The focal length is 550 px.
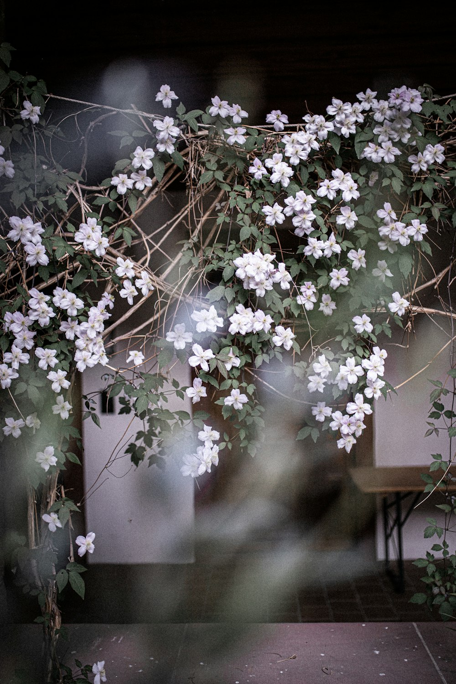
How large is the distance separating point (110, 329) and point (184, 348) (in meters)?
0.36

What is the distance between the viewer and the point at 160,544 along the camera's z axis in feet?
13.1

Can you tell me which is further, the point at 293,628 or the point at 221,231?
the point at 221,231

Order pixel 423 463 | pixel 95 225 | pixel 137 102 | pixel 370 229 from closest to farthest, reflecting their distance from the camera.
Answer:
pixel 95 225, pixel 370 229, pixel 137 102, pixel 423 463

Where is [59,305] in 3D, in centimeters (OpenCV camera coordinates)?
(-65, -14, 211)

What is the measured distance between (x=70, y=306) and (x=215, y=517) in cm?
253

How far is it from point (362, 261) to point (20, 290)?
4.40 ft

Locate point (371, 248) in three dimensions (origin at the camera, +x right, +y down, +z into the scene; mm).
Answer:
(603, -394, 2318)

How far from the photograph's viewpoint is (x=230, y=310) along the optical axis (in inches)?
86.1

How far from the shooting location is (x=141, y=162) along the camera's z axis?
2.14 metres

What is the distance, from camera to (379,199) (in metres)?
2.26

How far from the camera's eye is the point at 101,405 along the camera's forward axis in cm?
396

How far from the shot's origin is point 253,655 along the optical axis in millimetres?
2680

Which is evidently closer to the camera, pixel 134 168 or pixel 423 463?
pixel 134 168

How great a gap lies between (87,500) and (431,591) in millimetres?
2479

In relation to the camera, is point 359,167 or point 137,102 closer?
point 359,167

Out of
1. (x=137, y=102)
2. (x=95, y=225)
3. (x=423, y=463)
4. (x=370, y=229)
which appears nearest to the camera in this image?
(x=95, y=225)

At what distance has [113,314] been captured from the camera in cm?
400

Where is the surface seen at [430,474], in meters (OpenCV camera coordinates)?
(1.35, 0.88, 3.67)

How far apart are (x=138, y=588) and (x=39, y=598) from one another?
161 centimetres

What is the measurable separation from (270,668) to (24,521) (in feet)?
4.92

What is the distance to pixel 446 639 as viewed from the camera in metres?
2.77

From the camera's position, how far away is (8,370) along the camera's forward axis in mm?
2094
